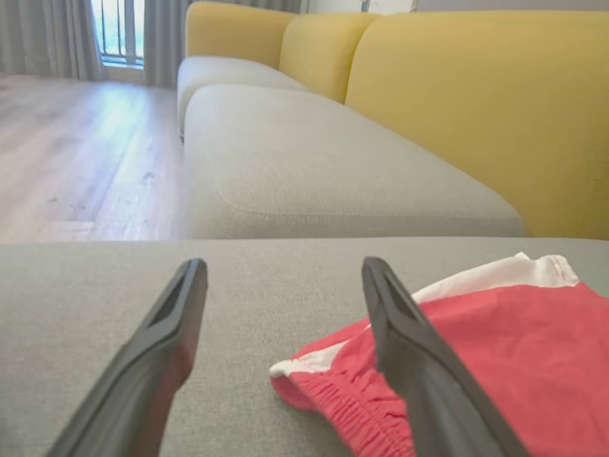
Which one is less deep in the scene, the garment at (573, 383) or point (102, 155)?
garment at (573, 383)
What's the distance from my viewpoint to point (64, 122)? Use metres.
1.969
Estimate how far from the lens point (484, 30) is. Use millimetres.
917
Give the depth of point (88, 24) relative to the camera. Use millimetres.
2996
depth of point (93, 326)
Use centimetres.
23.4
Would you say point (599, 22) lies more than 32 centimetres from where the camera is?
yes
